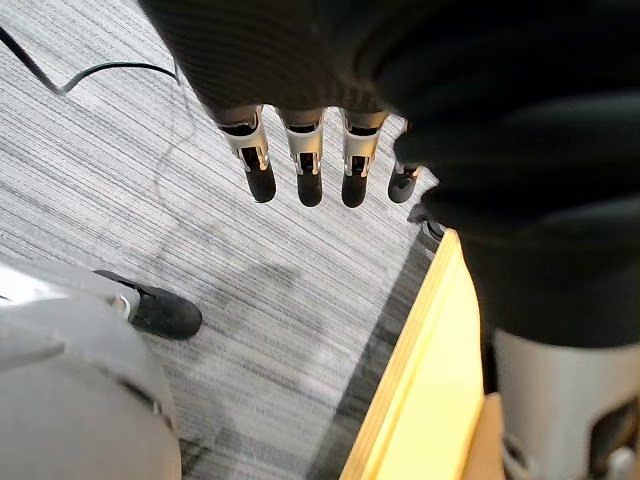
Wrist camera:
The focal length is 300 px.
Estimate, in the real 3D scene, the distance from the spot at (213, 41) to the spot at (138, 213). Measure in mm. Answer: 506mm
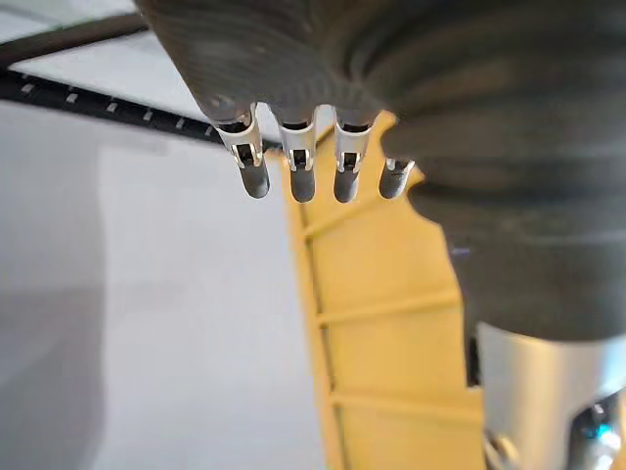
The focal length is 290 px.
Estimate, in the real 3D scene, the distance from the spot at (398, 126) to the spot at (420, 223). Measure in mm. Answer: 145mm
